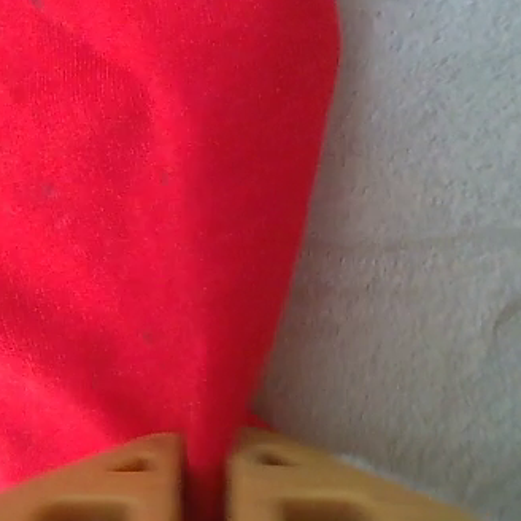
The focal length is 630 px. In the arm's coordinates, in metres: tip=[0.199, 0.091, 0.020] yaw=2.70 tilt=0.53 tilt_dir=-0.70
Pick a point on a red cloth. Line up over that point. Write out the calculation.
Red cloth: at (13, 94)
Where the gripper would land: (241, 417)
Gap right in the picture ≈ -0.037 m
Gap up in the picture ≈ 0.051 m
Picture right, in the arm's axes = (cos(yaw), sin(yaw)) = (cos(2.70), sin(2.70)) = (-0.904, 0.427)
Picture up, in the arm's axes = (-sin(yaw), cos(yaw)) = (-0.427, -0.904)
Move = gap right × picture right + gap up × picture up = -0.037 × (-0.904, 0.427) + 0.051 × (-0.427, -0.904) = (0.012, -0.062) m
Goal = tip + move = (0.199, 0.091) + (0.012, -0.062) = (0.211, 0.029) m
Distance to move = √(0.012² + (-0.062)²) = 0.063 m
Lined up already (within 0.02 m)? 0.063 ≥ 0.02, so no
